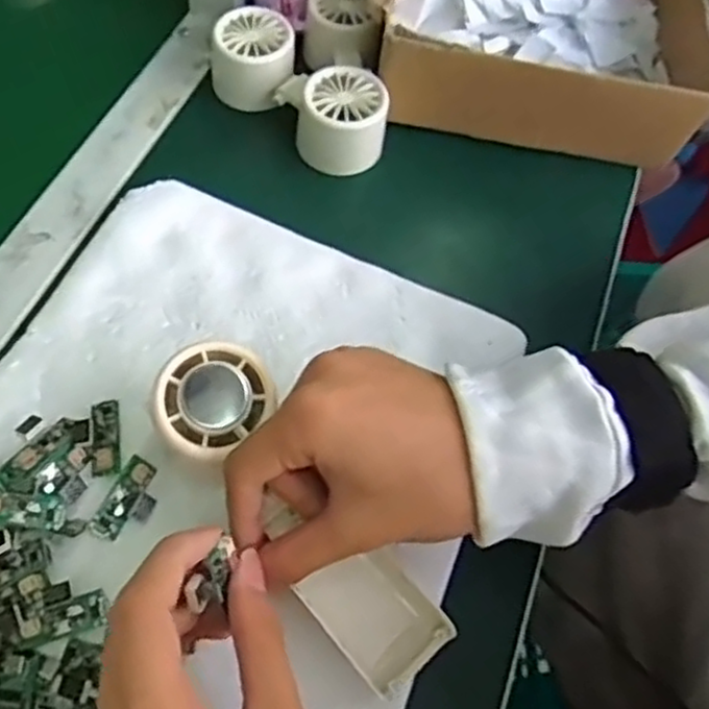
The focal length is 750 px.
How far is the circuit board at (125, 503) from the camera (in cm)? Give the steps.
Endpoints: (151, 463), (104, 539)
Physical span ~ 4.2 cm
Apparent span = sqrt((151 - 104)**2 + (539 - 463)**2) = 89 px
Distance from the camera = focal length * physical span / apparent span = 750 * 4.2 / 89 = 35.4 cm
